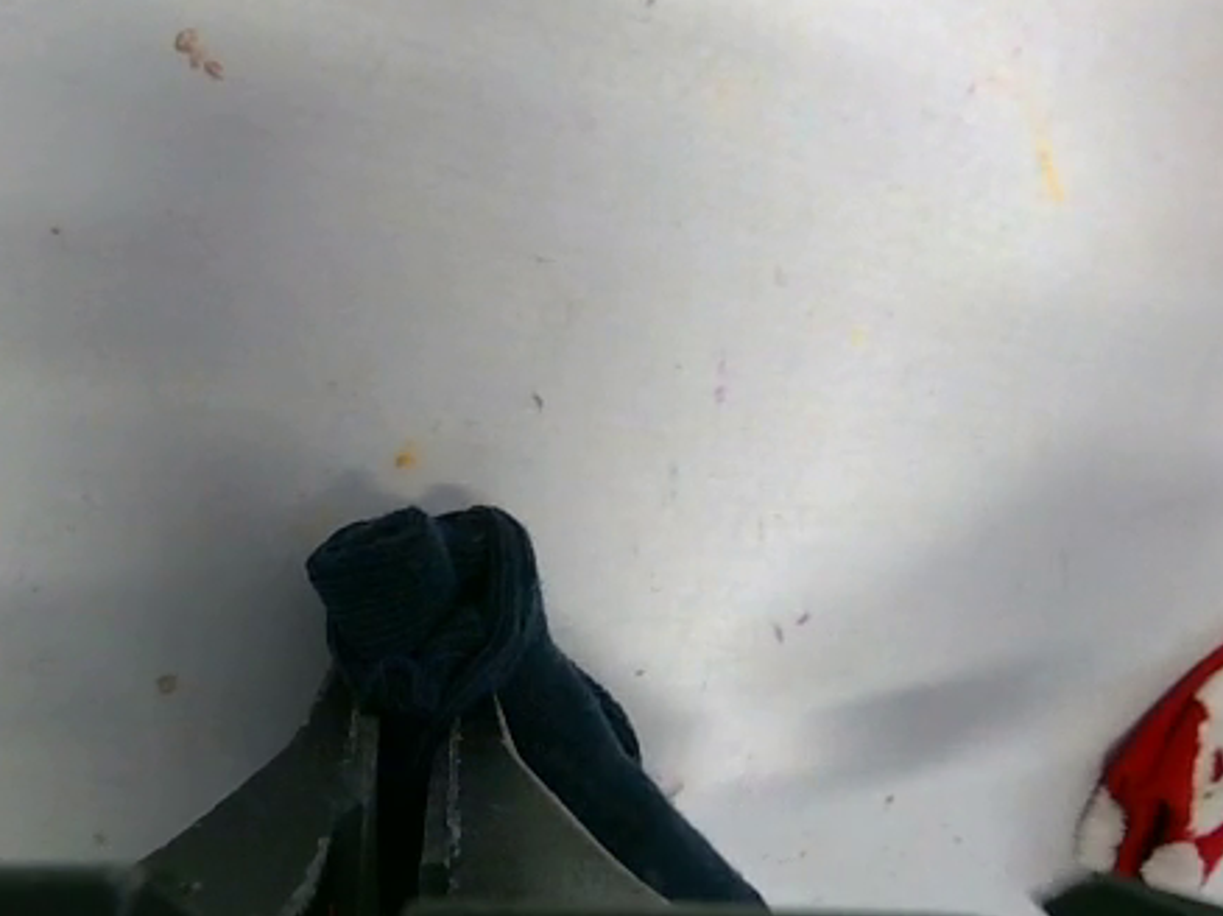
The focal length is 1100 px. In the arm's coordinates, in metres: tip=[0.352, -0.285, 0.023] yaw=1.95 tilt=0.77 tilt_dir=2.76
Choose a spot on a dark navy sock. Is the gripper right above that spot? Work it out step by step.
Dark navy sock: pixel (431, 601)
Where the gripper would land: (379, 651)
Error right in the picture ≈ -0.003 m
Error up in the picture ≈ 0.015 m
Picture right, in the arm's axes = (cos(yaw), sin(yaw)) = (cos(1.95), sin(1.95)) = (-0.370, 0.929)
Picture up, in the arm's axes = (-sin(yaw), cos(yaw)) = (-0.929, -0.370)
Move = error right * picture right + error up * picture up = -0.003 * (-0.370, 0.929) + 0.015 * (-0.929, -0.370) = (-0.013, -0.008) m
New position = tip + move = (0.352, -0.285) + (-0.013, -0.008) = (0.339, -0.293) m
Length of the move = sqrt((-0.013)^2 + (-0.008)^2) = 0.015 m
Lined up (within 0.02 m)? 0.015 < 0.02, so yes
